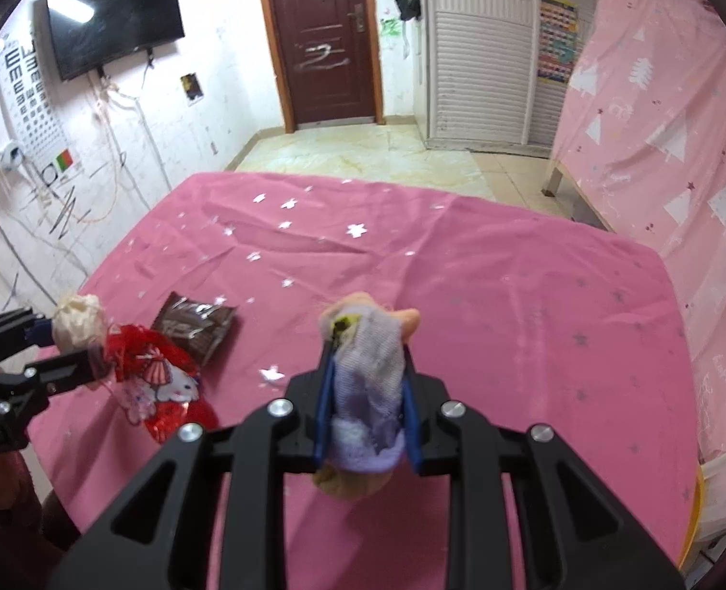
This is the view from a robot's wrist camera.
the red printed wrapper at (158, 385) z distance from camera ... 11.3 cm
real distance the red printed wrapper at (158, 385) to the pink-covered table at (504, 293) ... 20.7 cm
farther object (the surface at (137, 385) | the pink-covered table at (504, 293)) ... the pink-covered table at (504, 293)
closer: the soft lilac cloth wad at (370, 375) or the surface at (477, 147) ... the soft lilac cloth wad at (370, 375)
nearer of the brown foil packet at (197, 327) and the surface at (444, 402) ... the surface at (444, 402)
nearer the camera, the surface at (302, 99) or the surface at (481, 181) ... the surface at (481, 181)
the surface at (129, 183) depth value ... 98.7 cm
